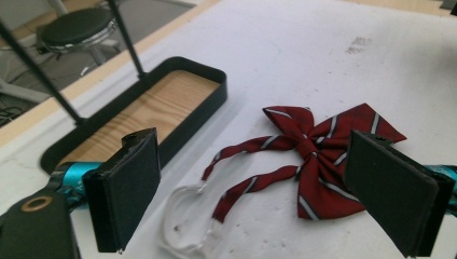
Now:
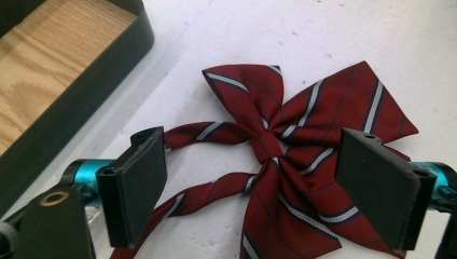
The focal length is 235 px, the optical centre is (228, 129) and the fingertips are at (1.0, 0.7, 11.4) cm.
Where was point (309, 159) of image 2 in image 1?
[336, 156]
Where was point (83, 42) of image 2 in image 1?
[187, 97]
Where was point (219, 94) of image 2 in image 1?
[274, 120]
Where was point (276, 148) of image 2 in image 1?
[313, 148]
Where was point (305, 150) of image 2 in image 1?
[333, 151]
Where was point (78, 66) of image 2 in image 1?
[185, 109]
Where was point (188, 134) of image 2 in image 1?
[256, 143]
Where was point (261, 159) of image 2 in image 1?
[305, 155]
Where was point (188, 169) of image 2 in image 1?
[256, 165]
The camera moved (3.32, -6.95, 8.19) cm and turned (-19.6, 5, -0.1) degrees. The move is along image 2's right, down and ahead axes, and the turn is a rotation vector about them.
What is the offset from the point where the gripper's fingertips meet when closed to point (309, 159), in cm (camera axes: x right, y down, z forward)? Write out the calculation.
In image 1: (336, 156)
Lens distortion: small
Corrected for the turn = (336, 156) rotated by (19.6, -5, 0.1) degrees = (314, 75)
Shift in y = 75 - 159 = -84 px
Pixels from centre = 75 - 129 = -54 px
Depth = (focal length * move down - pixels from centre * move ahead) / shift = (235 * (-6.95) - (-54) * 8.19) / (-84) = (-1633.25 - (-442.26)) / (-84) = -1190.99 / (-84) = 14.2 cm
Right of the camera = (x - centre x) * depth / focal length = (309 - 228) * 14.2 / 235 = 4.9 cm
Down from the camera = (y - centre y) * depth / focal length = (159 - 129) * 14.2 / 235 = 1.8 cm
Offset = (right, down, depth) - fingertips = (4.9, 1.8, 14.2) - (1.0, 0.7, 11.4) = (3.9, 1.1, 2.8) cm
Between the fingers? no
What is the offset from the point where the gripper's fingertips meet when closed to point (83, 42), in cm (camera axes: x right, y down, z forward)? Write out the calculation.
In image 1: (187, 97)
Lens distortion: small
Corrected for the turn = (187, 97) rotated by (19.6, -5, 0.1) degrees = (159, 6)
Shift in x = 159 - 83 = 76 px
Pixels from centre = 159 - 228 = -69 px
Depth = (focal length * move right - pixels from centre * move ahead) / shift = (235 * 3.32 - (-69) * 8.19) / 76 = (780.2 - (-565.11)) / 76 = 1345.31 / 76 = 17.7 cm
Right of the camera ~ -11.1 cm
Down from the camera ~ -6.6 cm
Offset = (right, down, depth) - fingertips = (-11.1, -6.6, 17.7) - (1.0, 0.7, 11.4) = (-12.1, -7.3, 6.3) cm
Between the fingers? no
